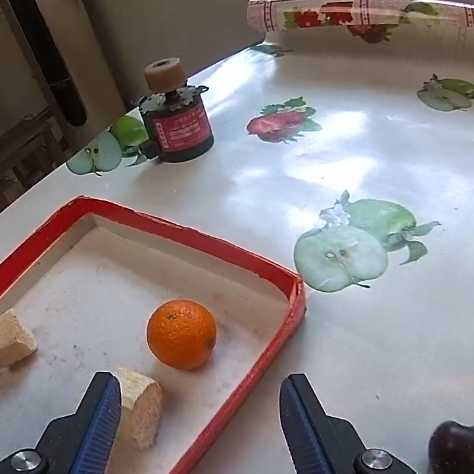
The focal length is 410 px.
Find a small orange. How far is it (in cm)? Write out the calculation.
Location: (181, 329)
Edge pixels: (148, 320), (213, 347)
Size in pixels = √((213 − 148)² + (347 − 320)²) = 70 px
Physical size ≈ 3.6 cm
Distance = focal length × physical size / size in pixels = 410 × 3.6 / 70 = 21.1 cm
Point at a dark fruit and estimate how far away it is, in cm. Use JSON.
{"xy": [458, 450], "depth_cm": 13.0}
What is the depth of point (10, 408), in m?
0.23
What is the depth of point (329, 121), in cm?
34.8
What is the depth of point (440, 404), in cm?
16.4
